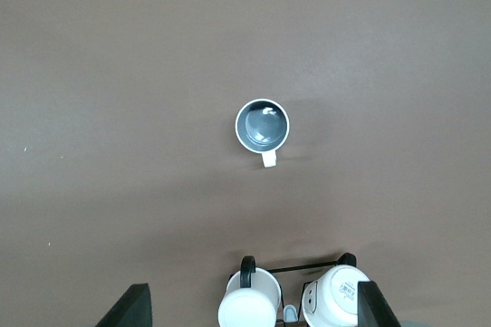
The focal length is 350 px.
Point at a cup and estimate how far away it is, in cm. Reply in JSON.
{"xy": [264, 125], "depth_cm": 59.0}
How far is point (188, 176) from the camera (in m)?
0.638
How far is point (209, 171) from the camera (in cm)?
63.5
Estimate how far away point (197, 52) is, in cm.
60.6
